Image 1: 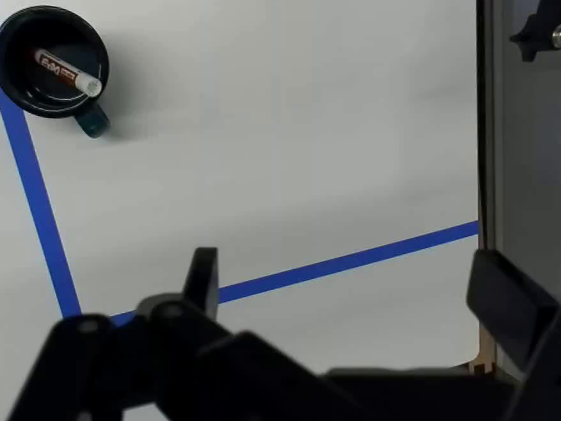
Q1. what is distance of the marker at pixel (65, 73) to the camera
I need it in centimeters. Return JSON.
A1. {"value_cm": 45.0}

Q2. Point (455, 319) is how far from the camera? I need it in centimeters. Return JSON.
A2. {"value_cm": 81.1}

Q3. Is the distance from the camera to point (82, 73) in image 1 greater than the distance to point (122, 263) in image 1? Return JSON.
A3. {"value": false}

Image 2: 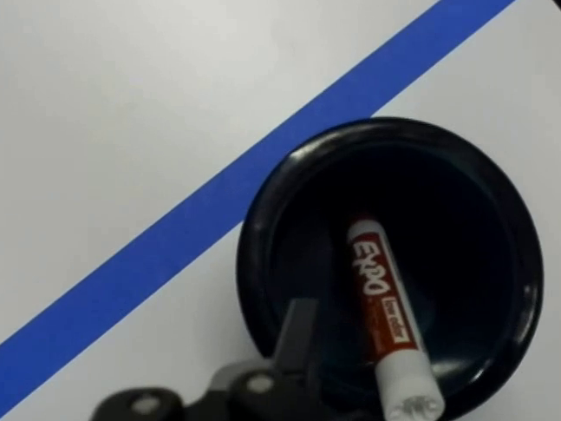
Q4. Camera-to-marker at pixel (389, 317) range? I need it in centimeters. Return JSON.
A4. {"value_cm": 21.0}

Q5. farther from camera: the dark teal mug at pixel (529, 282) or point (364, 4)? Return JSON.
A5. {"value": "point (364, 4)"}

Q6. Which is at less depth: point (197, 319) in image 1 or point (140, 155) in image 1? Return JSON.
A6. {"value": "point (197, 319) in image 1"}

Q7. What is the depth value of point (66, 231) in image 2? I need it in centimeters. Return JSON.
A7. {"value_cm": 29.6}

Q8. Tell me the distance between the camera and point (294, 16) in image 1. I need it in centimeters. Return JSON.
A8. {"value_cm": 58.9}

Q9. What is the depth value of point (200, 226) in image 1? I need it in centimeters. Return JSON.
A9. {"value_cm": 62.5}

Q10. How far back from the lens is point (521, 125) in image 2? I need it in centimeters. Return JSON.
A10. {"value_cm": 31.5}

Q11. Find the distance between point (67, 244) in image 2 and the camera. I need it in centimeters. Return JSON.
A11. {"value_cm": 29.5}

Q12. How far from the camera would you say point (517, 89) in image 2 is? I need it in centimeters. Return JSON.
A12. {"value_cm": 31.8}

